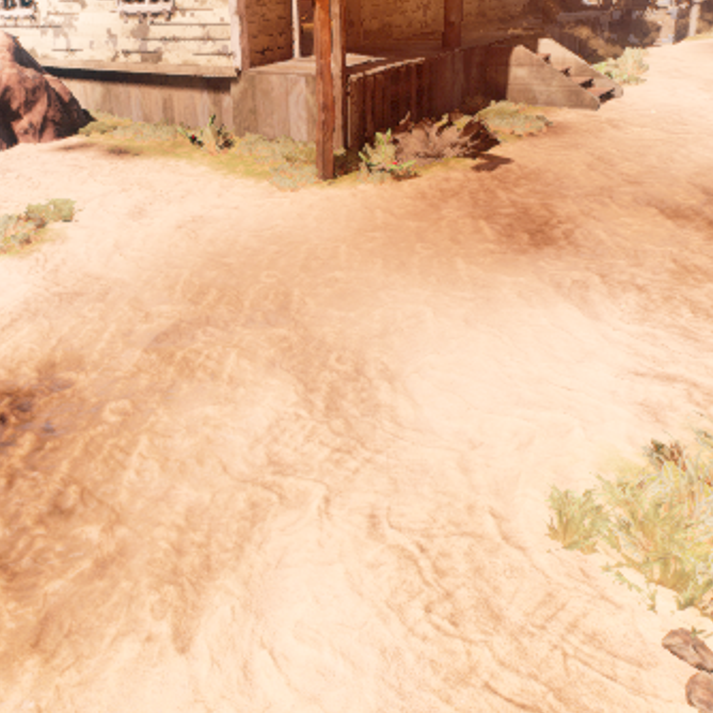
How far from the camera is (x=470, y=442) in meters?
3.70

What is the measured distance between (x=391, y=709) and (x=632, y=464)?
1.74 meters

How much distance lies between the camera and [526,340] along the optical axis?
4.60 m

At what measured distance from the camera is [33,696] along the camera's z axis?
2397mm

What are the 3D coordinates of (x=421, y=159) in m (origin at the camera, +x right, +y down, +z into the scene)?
(0.76, -2.40, 8.16)

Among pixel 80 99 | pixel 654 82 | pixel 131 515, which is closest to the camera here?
pixel 131 515

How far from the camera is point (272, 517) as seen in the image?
318 centimetres

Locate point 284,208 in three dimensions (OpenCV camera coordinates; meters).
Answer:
(-0.74, -1.54, 6.86)

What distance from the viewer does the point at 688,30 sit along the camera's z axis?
18748mm

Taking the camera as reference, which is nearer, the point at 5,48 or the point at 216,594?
the point at 216,594

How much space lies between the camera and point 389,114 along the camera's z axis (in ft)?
30.4

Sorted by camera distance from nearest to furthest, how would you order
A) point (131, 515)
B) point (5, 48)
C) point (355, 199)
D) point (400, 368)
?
point (131, 515) < point (400, 368) < point (355, 199) < point (5, 48)

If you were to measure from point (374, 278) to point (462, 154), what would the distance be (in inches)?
134

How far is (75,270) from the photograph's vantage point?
5.54 metres

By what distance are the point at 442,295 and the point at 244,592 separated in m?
2.90

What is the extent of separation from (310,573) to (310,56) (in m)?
9.13

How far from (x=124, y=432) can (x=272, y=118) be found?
6791mm

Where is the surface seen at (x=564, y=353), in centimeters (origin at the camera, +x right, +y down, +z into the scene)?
(123, -6, 446)

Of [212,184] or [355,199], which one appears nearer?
[355,199]

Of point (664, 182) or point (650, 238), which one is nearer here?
point (650, 238)

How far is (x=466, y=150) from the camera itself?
7776 mm

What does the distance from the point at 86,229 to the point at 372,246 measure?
9.47 ft

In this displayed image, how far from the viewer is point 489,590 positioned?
293 centimetres
